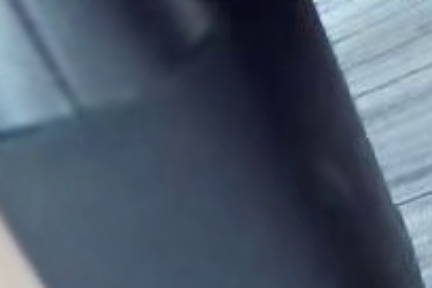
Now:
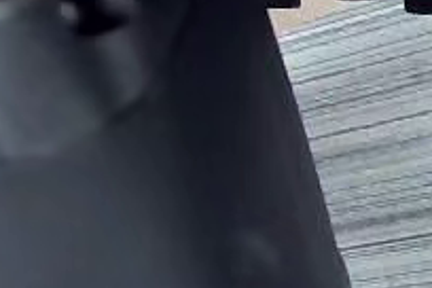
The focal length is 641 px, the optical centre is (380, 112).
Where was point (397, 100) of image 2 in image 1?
[408, 55]
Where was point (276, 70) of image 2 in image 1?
on the gripper
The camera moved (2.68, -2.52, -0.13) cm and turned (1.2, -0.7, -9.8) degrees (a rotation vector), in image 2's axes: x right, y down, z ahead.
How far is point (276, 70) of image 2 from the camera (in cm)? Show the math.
Same point in image 1: it moves with the camera, so can't triangulate
Estimated depth ≈ 6.3 cm
